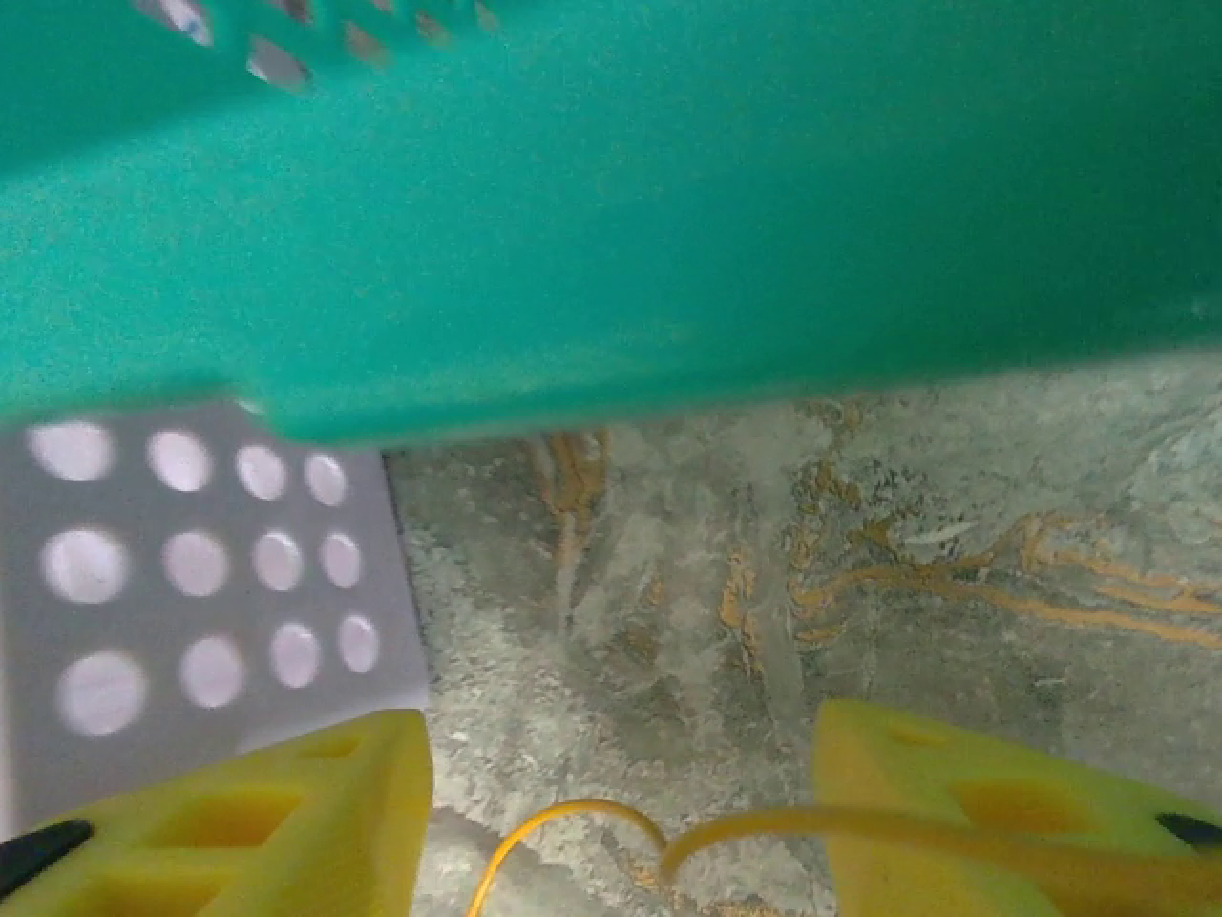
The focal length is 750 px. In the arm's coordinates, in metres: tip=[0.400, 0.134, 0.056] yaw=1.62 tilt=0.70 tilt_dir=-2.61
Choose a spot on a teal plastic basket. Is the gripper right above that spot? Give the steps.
Teal plastic basket: pixel (277, 266)
Going straight down, the gripper lands at: (699, 700)
Offset right in the image: about 0.012 m (as if seen from straight overhead; perspective puts the point's pixel left of the landing spot)
Offset up in the image: about 0.032 m
Image right, in the arm's axes = (cos(yaw), sin(yaw)) = (cos(1.62), sin(1.62)) = (-0.049, 0.999)
Image up, in the arm's axes = (-sin(yaw), cos(yaw)) = (-0.999, -0.049)
Move = offset right * image right + offset up * image up = 0.012 * (-0.049, 0.999) + 0.032 * (-0.999, -0.049) = (-0.033, 0.010) m
New position = tip + move = (0.400, 0.134) + (-0.033, 0.010) = (0.367, 0.144) m
Distance to move = sqrt((-0.033)^2 + 0.010^2) = 0.034 m
Lined up (within 0.02 m)? 0.034 >= 0.02, so no
